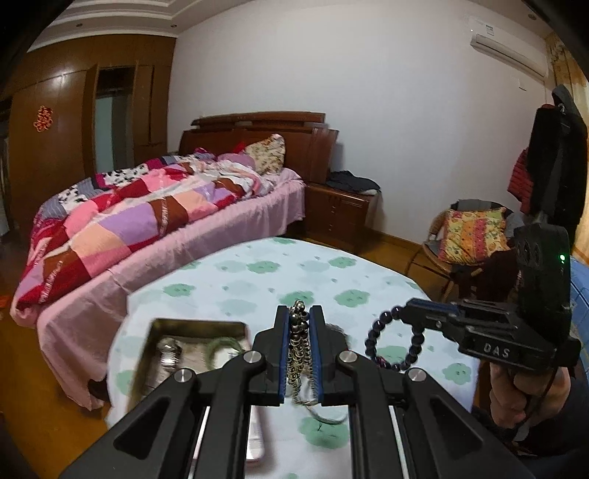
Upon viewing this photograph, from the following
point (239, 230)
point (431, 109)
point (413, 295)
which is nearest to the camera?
point (413, 295)

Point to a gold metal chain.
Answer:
[299,350]

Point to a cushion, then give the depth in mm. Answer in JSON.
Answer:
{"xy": [471, 236], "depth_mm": 946}

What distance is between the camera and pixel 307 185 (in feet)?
5.85

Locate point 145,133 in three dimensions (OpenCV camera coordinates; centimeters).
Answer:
(-224.7, -179.4, 244.9)

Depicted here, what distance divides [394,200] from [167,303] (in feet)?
6.35

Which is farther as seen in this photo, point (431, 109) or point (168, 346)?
point (431, 109)

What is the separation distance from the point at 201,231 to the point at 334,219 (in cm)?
107.4

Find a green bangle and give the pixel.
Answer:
(219, 343)

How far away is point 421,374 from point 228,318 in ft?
1.16

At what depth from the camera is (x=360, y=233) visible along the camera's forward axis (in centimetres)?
171.1

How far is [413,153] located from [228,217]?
1.56m

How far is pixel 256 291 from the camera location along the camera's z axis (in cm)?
43.7

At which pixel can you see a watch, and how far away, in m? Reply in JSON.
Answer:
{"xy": [171, 354], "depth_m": 0.254}

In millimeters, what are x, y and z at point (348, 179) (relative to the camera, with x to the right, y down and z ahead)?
(437, -624, 1806)

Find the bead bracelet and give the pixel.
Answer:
[390,343]

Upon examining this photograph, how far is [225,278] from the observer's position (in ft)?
1.50

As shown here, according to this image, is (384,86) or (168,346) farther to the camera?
(384,86)

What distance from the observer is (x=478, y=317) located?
0.16 meters

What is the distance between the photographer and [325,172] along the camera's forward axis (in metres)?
1.80

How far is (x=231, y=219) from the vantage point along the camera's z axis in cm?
118.0

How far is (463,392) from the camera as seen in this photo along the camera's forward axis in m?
0.23

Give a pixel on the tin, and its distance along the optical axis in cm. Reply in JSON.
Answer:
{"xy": [199, 324], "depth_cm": 30.1}
